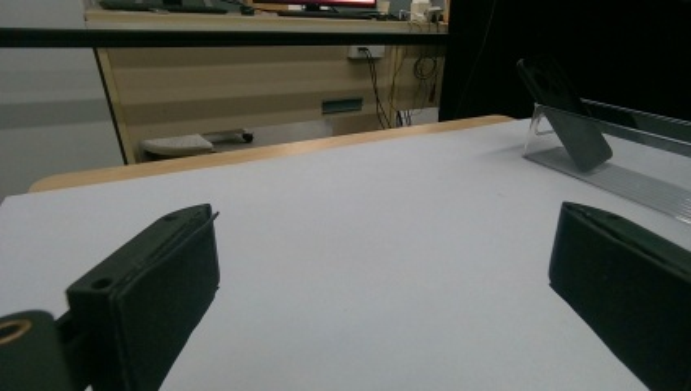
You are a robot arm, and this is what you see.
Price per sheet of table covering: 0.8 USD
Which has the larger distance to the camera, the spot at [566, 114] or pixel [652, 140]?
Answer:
spot at [566, 114]
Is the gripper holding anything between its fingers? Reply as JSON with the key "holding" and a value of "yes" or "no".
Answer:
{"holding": "no"}
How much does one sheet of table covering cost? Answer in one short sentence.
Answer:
One sheet costs 0.8 USD.
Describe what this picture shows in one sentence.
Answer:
Two dark gripper fingers reach over a white-covered table with a clear holder at the right holding a flat dark object, and a desk with hanging cables stands in the background.
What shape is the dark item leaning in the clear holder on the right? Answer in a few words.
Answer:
A flat, thin rectangle
